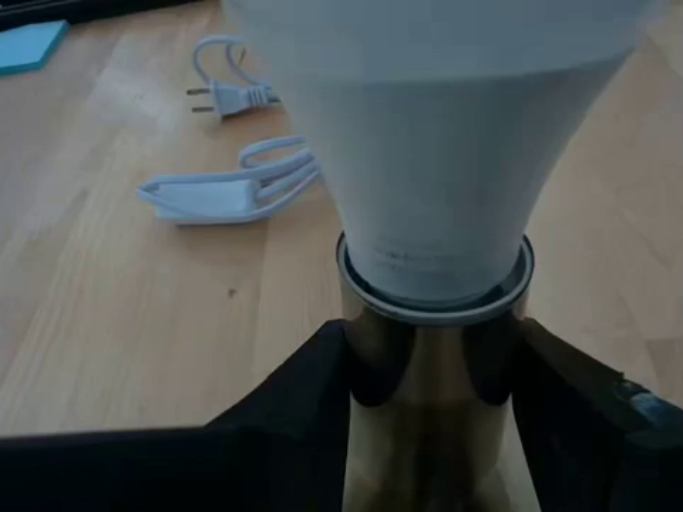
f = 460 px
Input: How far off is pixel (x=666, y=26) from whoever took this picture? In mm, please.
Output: It's about 296 mm away.
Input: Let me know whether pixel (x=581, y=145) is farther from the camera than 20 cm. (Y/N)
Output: Y
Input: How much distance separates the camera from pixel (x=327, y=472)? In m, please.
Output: Roughly 0.071 m from the viewpoint.
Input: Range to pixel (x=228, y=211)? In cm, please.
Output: The camera is 25.8 cm from pixel (x=228, y=211).
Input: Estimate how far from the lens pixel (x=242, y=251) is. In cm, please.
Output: It's roughly 25.7 cm from the lens.
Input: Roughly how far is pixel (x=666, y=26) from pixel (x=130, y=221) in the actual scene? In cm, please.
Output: Around 37.7 cm.
